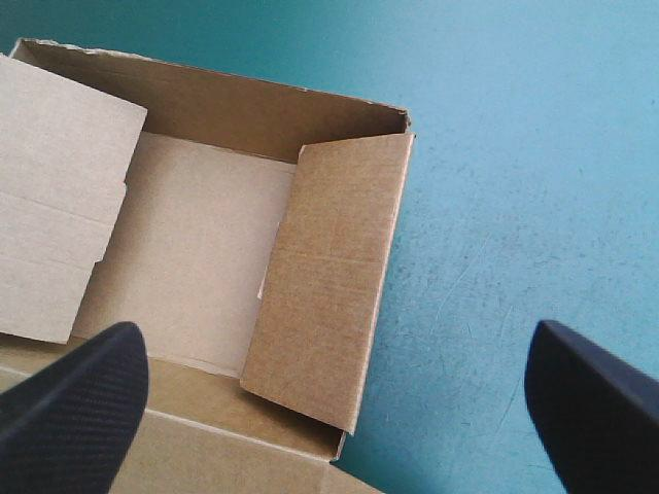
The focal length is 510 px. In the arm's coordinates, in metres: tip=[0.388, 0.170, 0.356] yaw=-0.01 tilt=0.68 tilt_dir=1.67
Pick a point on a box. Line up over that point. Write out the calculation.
Box: at (241, 242)
Spot straight below the gripper: (354, 373)
Gap right in the image: about -0.096 m
Gap up in the image: about 0.104 m
Image right, in the arm's axes = (cos(yaw), sin(yaw)) = (cos(-0.01), sin(-0.01)) = (1.000, -0.010)
Image up, in the arm's axes = (-sin(yaw), cos(yaw)) = (0.010, 1.000)
Move = gap right * image right + gap up * image up = -0.096 * (1.000, -0.010) + 0.104 * (0.010, 1.000) = (-0.095, 0.105) m
Goal = tip + move = (0.388, 0.170) + (-0.095, 0.105) = (0.293, 0.275) m
Length of the move = sqrt((-0.095)^2 + 0.105^2) = 0.142 m
Lined up to begin with (within 0.02 m)? 0.142 >= 0.02, so no
